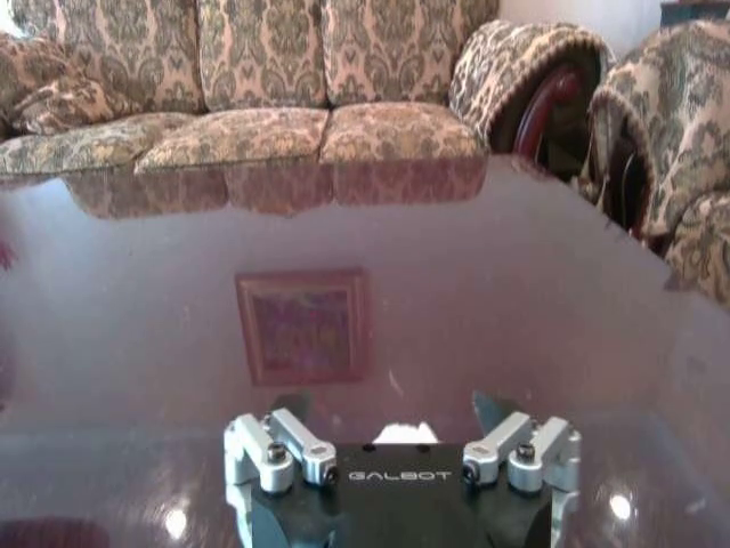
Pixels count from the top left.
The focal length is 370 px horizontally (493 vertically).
Q: nearer the camera? the surface at (674, 249) or the surface at (470, 32)
A: surface at (674, 249)
Q: nearer the camera? the surface at (95, 292) or the surface at (80, 386)
A: surface at (80, 386)
Q: nearer the camera? the surface at (291, 387) or the surface at (422, 244)
A: surface at (291, 387)
Q: please estimate depth for the surface at (153, 154)
Answer in centimetres. Digits only.
A: 113.6
Q: The surface at (95, 292) and the surface at (153, 154): distance? Answer in centimetres. Digits only.
A: 81.9
Q: dist the surface at (674, 249) to the surface at (80, 386)? Answer in centimetres. Digits only.
A: 107.0
